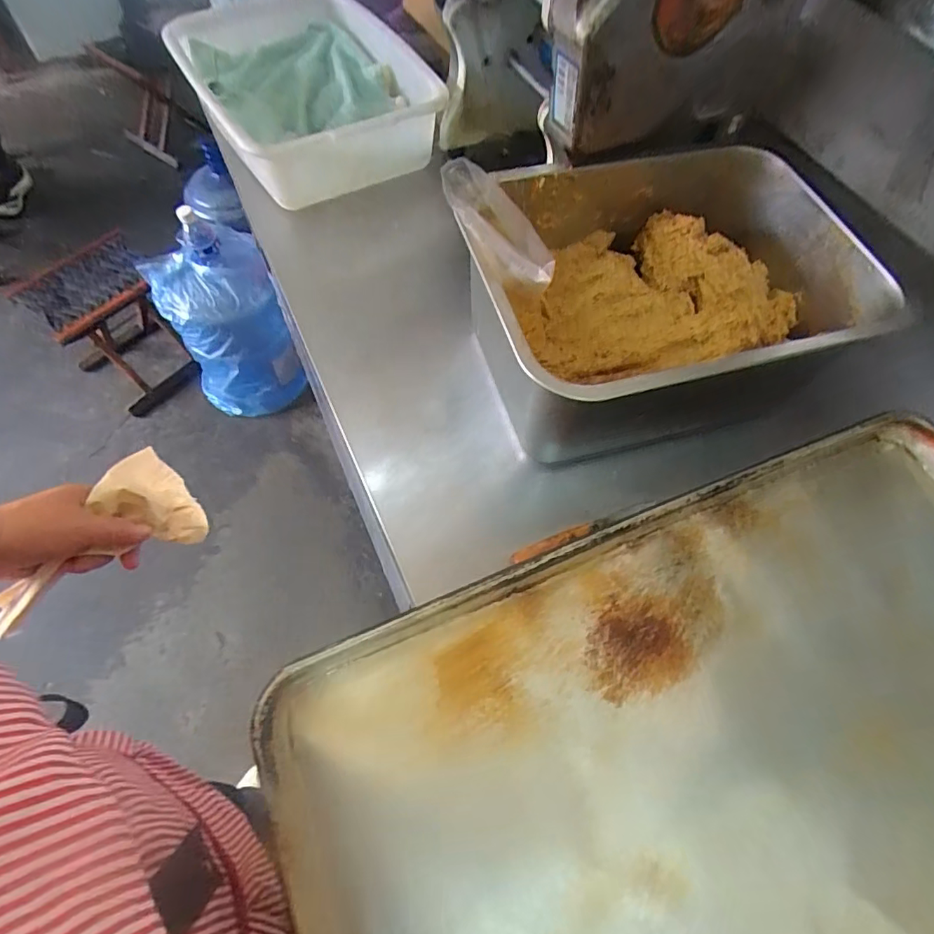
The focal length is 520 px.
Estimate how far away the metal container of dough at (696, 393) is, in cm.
51.5
